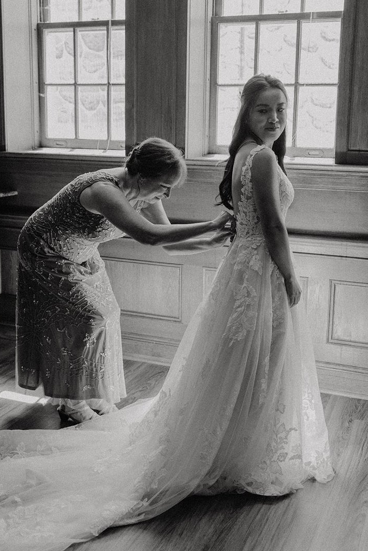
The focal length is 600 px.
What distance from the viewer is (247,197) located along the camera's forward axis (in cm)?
240

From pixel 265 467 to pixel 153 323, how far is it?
1664 millimetres

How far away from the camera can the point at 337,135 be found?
3337mm

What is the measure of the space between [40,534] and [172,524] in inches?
18.9

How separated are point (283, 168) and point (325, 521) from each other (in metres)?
1.45

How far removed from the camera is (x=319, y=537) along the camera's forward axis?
2229 millimetres

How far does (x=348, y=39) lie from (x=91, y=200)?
5.64 ft

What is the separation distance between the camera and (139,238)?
2544 mm

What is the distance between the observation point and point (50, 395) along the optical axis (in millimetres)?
3015

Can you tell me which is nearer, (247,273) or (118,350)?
(247,273)

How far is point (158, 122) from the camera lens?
3.71m

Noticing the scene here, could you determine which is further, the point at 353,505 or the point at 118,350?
the point at 118,350

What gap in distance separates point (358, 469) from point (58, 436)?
1.35 m

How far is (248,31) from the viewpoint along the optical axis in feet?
12.0

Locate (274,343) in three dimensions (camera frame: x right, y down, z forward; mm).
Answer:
(373, 281, 2467)

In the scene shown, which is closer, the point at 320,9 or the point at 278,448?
the point at 278,448

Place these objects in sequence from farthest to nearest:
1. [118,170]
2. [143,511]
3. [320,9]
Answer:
[320,9], [118,170], [143,511]

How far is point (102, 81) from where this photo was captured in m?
4.10

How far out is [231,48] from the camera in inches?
147

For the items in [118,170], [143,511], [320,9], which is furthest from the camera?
[320,9]

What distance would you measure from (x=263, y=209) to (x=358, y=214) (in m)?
1.15

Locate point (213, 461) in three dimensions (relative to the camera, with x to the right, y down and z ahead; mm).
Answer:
(121, 754, 2480)

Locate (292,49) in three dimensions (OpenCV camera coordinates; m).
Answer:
(0.67, -1.39, 3.56)
